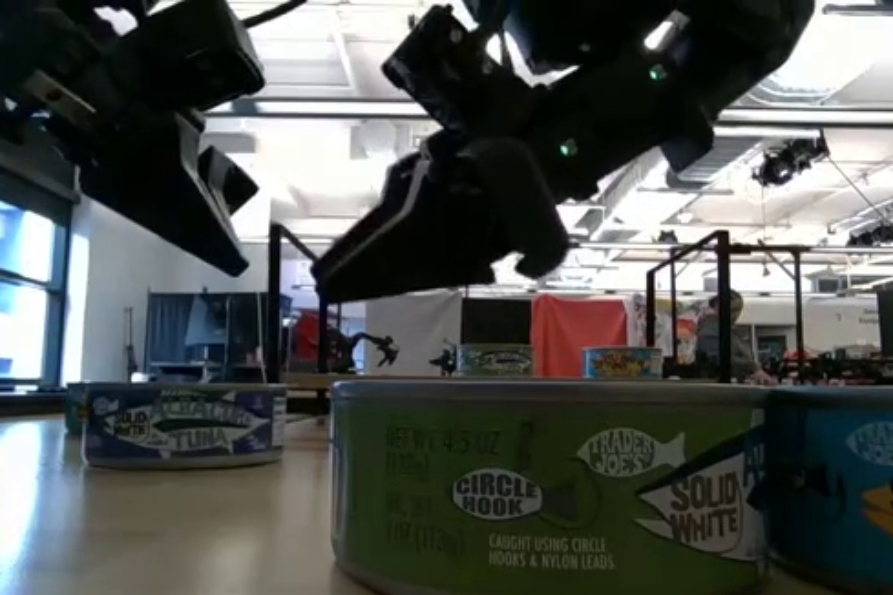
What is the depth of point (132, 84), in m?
0.292
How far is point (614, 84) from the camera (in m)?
0.291
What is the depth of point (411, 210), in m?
0.257
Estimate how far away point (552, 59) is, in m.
0.317
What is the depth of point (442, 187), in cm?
24.2
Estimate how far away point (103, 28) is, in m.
0.302
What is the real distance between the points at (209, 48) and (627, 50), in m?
0.208
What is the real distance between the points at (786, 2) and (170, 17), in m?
0.307
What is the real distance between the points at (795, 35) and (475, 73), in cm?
17.7
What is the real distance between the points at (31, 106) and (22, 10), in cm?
4.6
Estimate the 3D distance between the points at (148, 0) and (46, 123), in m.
0.115
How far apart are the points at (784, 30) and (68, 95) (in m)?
0.335
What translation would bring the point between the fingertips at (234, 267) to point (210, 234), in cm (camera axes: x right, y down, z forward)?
-1.0, -1.6, -0.6
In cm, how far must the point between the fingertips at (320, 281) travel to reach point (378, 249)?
5.0
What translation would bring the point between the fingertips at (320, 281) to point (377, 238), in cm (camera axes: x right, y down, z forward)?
3.3, -1.6, -3.8
